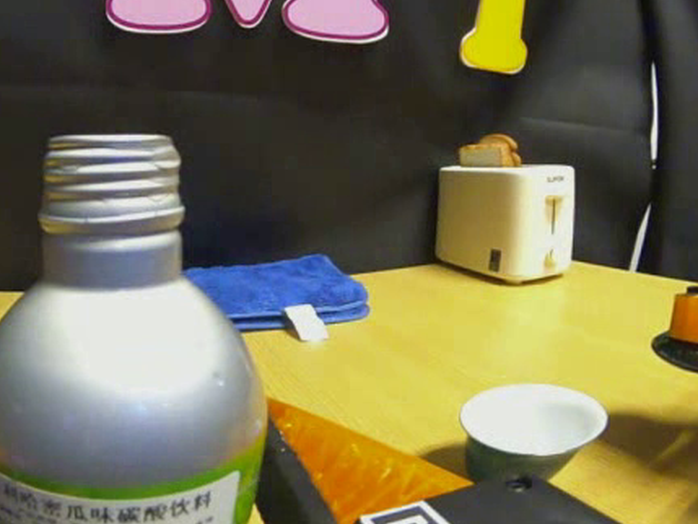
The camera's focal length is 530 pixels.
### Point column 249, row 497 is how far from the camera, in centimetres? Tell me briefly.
From where the picture was taken, point column 249, row 497 is about 11.4 cm away.

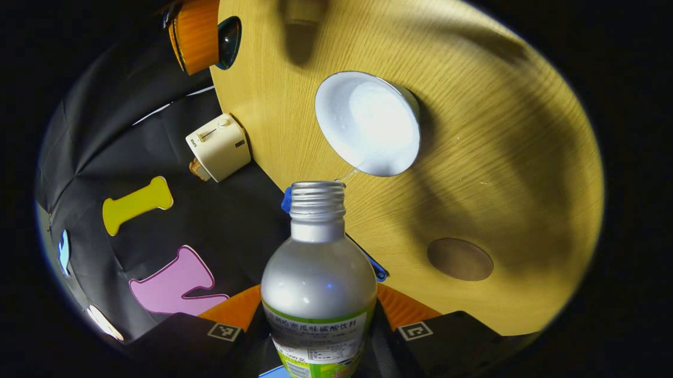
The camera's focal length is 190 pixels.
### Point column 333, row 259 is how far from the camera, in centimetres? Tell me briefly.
From where the picture was taken, point column 333, row 259 is about 8.2 cm away.

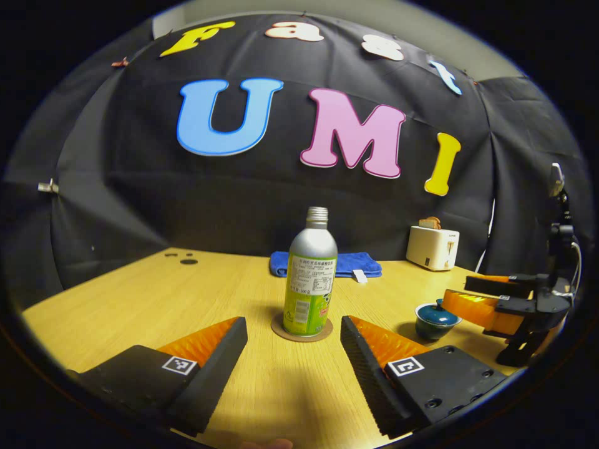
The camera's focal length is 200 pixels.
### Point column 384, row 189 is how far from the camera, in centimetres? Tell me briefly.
From where the picture was taken, point column 384, row 189 is about 62.4 cm away.

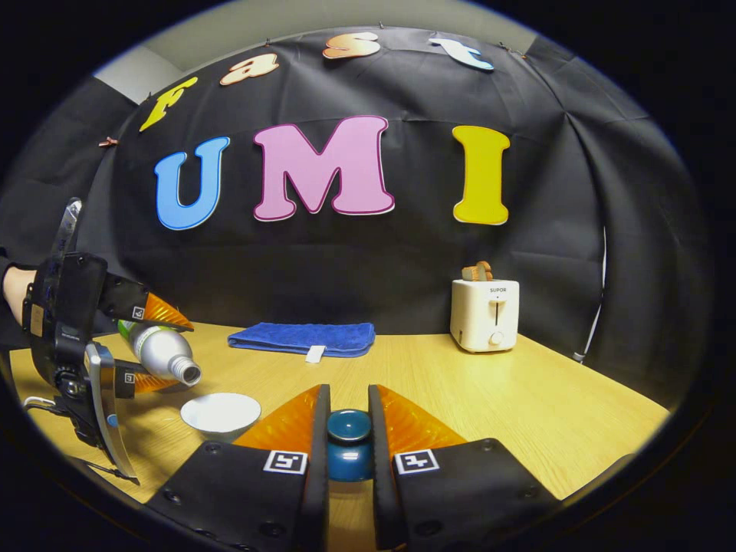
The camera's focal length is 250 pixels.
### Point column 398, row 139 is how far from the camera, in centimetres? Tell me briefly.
From where the picture was taken, point column 398, row 139 is about 53.8 cm away.

